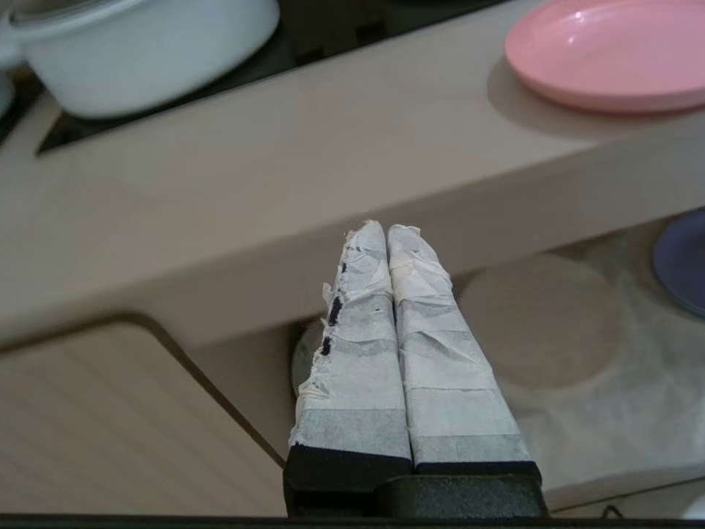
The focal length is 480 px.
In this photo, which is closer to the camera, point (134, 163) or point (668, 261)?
point (134, 163)

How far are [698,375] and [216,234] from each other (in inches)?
25.96

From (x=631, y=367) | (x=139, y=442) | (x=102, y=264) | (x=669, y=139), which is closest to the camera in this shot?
(x=669, y=139)

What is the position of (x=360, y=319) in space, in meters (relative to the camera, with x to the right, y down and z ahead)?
(0.002, 0.012, 0.101)

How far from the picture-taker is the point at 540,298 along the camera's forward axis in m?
0.750

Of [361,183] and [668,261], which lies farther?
[668,261]

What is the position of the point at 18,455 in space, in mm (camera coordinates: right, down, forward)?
(-350, 201, 491)

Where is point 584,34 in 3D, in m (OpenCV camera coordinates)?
(0.208, -0.205, 0.431)

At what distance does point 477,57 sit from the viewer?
454 millimetres

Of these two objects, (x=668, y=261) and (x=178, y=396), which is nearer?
(x=178, y=396)

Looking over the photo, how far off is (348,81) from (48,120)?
41.9 cm

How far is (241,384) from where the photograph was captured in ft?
1.783

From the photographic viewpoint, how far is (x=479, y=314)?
758mm

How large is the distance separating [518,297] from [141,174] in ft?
1.884

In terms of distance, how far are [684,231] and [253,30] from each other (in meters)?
0.687

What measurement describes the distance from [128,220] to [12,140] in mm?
336

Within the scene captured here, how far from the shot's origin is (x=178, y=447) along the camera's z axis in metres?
0.518

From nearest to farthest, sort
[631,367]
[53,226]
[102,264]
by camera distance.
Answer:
[102,264] → [53,226] → [631,367]

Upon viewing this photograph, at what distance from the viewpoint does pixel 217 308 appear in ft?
1.266

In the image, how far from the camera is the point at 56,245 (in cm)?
41.5

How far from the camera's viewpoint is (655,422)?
0.667 metres

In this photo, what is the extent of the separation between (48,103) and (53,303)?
44.4cm

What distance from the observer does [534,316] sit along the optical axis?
736 mm
